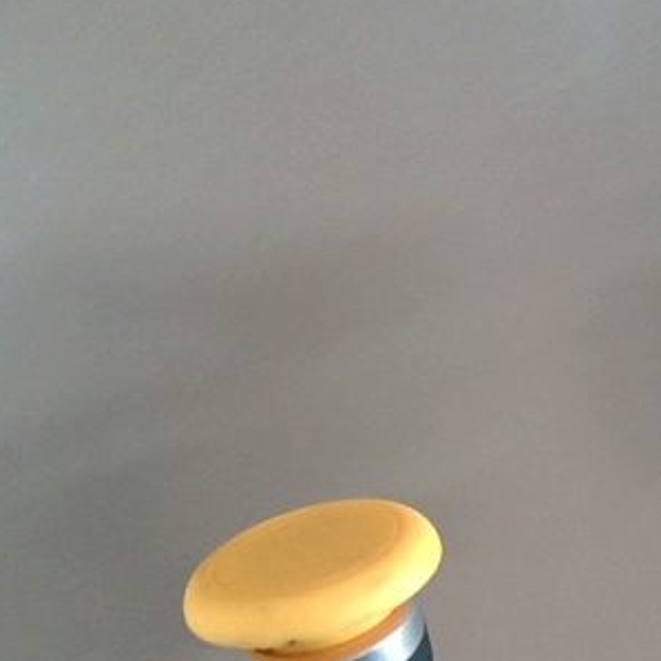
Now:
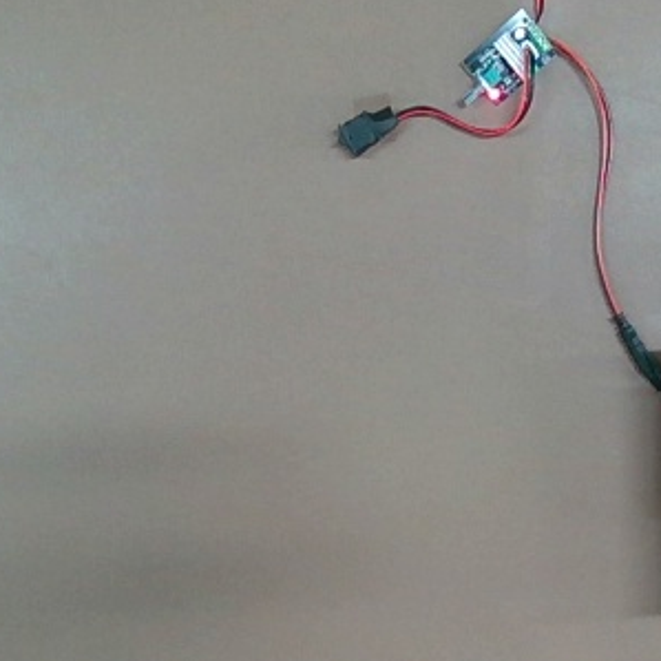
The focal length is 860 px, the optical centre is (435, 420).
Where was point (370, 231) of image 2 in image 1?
[201, 23]
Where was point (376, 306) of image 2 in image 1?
[270, 180]
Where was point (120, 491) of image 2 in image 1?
out of view
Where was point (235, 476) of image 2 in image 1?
[130, 563]
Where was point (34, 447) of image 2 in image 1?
out of view
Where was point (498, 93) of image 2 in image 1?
out of view
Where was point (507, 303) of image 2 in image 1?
[532, 94]
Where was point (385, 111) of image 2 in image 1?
out of view
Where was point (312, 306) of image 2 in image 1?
[145, 220]
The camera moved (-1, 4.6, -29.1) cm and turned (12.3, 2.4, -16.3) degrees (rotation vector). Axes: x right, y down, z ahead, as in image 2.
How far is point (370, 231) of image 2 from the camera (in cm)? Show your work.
Same point in image 1: (201, 23)
Lens distortion: small
Corrected for the turn = (201, 23) rotated by (-12.3, -2.4, 16.3) degrees = (270, 175)
Shift in x = 270 - 370 = -100 px
Pixels from centre = 270 - 435 = -165 px
Depth = (focal length * move right - pixels from centre * move ahead) / shift = (860 * (-1) - (-165) * (-29.1)) / (-100) = (-860 - 4801.5) / (-100) = -5661.5 / (-100) = 56.6 cm
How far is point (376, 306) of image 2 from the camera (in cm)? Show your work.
Same point in image 1: (270, 180)
Lens distortion: small
Corrected for the turn = (270, 180) rotated by (-12.3, -2.4, 16.3) degrees = (286, 327)
Shift in x = 286 - 376 = -90 px
Pixels from centre = 286 - 435 = -149 px
Depth = (focal length * move right - pixels from centre * move ahead) / shift = (860 * (-1) - (-149) * (-29.1)) / (-90) = (-860 - 4335.9) / (-90) = -5195.9 / (-90) = 57.7 cm
